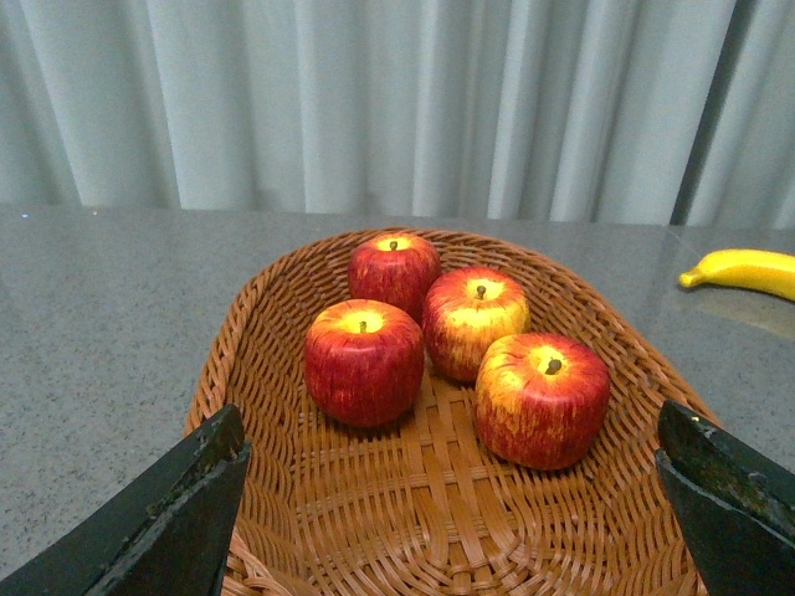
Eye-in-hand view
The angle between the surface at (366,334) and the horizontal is 2 degrees.
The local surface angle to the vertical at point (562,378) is 83 degrees.
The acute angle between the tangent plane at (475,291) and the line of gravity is 80 degrees.
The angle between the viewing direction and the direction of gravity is 61 degrees.
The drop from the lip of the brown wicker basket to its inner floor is 2.2 inches.
